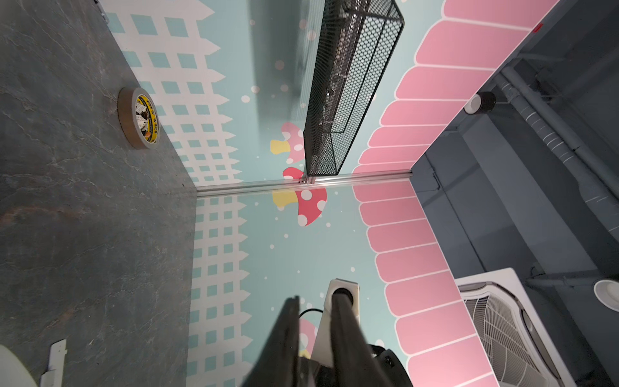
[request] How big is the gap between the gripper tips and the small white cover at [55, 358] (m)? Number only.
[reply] 0.296
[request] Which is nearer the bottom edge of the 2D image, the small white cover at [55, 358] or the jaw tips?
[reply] the small white cover at [55, 358]
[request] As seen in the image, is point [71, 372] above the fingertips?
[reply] no
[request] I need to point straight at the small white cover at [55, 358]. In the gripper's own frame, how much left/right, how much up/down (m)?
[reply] left 0.251 and down 0.147
